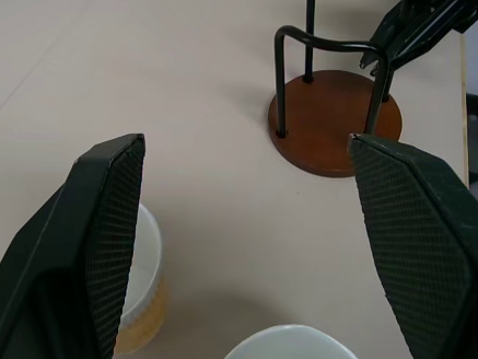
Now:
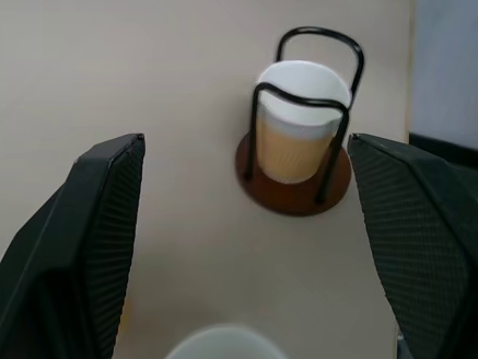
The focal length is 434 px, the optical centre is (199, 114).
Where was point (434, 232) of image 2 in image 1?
on the gripper
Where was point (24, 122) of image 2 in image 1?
[34, 89]
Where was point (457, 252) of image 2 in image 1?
on the gripper
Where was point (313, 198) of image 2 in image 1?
hidden
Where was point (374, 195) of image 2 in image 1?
on the gripper
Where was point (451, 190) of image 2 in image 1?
on the gripper
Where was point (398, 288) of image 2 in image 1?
on the gripper
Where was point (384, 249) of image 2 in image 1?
on the gripper
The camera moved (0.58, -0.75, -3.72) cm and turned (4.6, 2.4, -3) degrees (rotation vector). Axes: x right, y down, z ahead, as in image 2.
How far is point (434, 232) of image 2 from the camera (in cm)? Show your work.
In image 1: it moves with the camera, so can't triangulate
Estimated depth ≈ 6.6 cm
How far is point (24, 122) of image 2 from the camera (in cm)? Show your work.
In image 1: (34, 89)
Lens distortion: small
Corrected for the turn = (34, 89) rotated by (-4.6, -2.4, 3) degrees = (14, 115)
Parallax in x = 14 − 24 = -10 px
Pixels from centre = 14 − 199 = -185 px
Depth = (focal length × move right − pixels from centre × move ahead) / parallax = (434 × 0.58 − (-185) × (-3.72)) / (-10) = (251.72 − 688.2) / (-10) = -436.48 / (-10) = 43.6 cm
